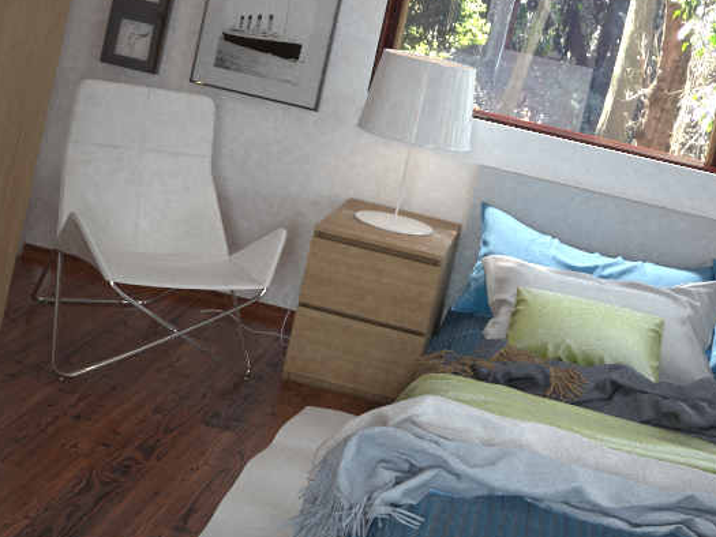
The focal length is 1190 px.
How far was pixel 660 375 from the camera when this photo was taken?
3.72m

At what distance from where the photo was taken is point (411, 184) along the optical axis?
448 centimetres

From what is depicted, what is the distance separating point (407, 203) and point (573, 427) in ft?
5.51

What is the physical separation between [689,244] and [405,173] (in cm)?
107

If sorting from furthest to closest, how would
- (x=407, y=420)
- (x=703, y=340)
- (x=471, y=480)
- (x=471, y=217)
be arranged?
(x=471, y=217), (x=703, y=340), (x=407, y=420), (x=471, y=480)

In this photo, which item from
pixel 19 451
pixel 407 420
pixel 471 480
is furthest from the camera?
pixel 19 451

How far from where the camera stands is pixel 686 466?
2826 millimetres

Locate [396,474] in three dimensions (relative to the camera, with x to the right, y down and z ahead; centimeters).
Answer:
(8, 42, 262)

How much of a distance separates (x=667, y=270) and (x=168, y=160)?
177 centimetres

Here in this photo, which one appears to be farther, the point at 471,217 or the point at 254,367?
the point at 471,217

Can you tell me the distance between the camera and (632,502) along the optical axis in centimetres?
267

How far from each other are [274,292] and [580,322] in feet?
4.63

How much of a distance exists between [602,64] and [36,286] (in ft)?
7.05

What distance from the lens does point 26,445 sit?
10.6ft

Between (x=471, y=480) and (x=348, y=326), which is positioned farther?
(x=348, y=326)

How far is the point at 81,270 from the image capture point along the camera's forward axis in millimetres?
4764

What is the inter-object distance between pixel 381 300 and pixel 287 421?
0.49 meters

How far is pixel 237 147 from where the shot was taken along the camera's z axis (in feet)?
15.0

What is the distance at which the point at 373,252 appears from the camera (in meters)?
3.90

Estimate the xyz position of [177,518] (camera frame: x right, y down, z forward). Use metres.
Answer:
(-0.41, 0.57, 3.01)

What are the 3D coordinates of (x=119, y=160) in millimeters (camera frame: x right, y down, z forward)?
(-802, -369, 4105)

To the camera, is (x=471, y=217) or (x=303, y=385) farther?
(x=471, y=217)

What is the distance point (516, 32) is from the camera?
443cm
